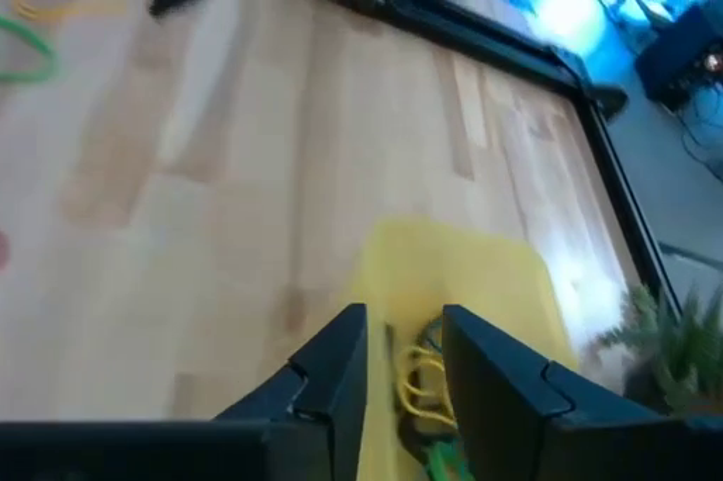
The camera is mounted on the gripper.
To point directly at the small potted plant, which way does the arm need to shift in the wrist camera view, upward or downward?

down

How far would the fingers have to move in a straight line to touch the yellow bin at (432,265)? In cm, please. Number only.

20.2

how much further does the gripper need to advance to be level with the small potted plant
In cm, please. Number only.

13.7

For alignment with the small potted plant, would you move the gripper left or right?

right

